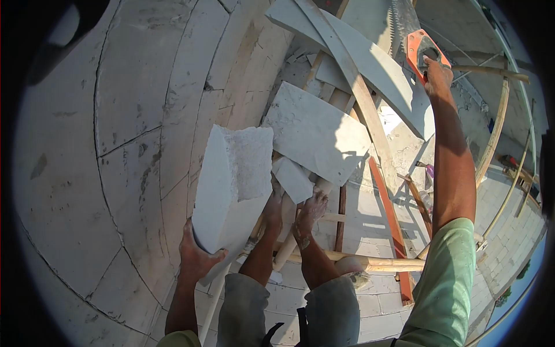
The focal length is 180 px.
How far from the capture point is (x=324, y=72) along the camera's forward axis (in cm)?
46.6

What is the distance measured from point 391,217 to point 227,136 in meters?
1.83

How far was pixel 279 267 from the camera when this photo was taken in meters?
0.92

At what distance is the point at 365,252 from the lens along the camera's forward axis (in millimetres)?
1431

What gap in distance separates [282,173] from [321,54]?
411mm

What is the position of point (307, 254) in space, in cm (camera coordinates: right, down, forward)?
(8.0, 26.6, 53.7)

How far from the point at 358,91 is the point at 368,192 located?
8.346 ft

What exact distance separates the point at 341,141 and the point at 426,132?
10.34 inches

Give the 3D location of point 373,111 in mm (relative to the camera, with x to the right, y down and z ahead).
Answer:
(227, -157, 387)

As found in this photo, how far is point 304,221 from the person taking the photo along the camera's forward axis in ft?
2.11

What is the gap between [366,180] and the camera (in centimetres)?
259.3

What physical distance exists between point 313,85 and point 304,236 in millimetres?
513

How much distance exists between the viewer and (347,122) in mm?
449

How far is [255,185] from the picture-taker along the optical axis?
14.41 inches

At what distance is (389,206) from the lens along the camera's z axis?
1644 mm

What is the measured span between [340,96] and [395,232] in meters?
1.51

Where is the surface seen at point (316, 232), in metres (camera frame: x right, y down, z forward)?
(0.299, 0.524, 1.499)

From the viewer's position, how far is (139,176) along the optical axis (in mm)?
316
